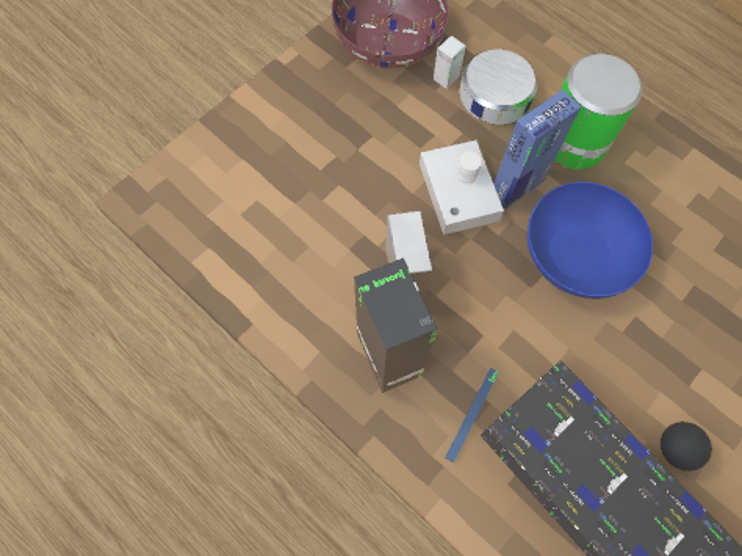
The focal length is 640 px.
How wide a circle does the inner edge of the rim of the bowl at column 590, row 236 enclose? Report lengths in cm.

12.2

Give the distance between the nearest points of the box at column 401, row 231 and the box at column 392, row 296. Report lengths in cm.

1.6

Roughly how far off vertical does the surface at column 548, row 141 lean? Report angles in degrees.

0

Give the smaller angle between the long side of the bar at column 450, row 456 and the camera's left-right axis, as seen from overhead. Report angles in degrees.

60

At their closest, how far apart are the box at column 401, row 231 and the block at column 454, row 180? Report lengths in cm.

3.3

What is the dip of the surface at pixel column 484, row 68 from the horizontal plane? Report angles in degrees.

0

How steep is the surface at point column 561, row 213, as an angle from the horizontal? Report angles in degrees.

33

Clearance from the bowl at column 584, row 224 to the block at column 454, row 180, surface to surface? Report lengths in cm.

2.8

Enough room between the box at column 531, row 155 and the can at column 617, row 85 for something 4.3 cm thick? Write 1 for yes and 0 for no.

0

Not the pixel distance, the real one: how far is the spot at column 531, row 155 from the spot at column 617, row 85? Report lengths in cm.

11.9

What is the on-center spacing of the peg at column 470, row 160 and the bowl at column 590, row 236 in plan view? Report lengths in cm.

14.1

